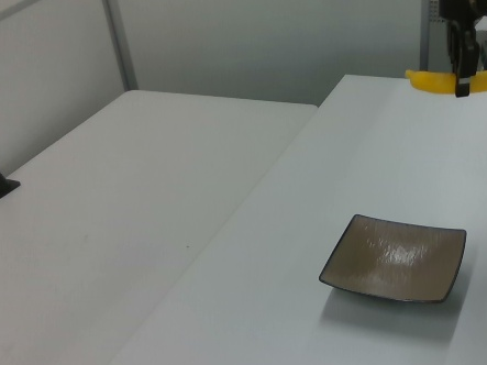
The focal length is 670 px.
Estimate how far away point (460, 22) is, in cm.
101.4
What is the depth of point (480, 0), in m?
1.00
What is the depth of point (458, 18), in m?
1.01
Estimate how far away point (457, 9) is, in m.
1.00
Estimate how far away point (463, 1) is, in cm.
99.4
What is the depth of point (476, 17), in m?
1.01
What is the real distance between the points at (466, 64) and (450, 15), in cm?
7.6
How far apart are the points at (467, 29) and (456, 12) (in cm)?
3.1
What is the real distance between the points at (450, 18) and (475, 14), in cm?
3.7
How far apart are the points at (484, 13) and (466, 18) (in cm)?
3.0
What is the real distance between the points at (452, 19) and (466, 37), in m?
0.04
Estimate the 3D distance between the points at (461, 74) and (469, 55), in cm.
3.9
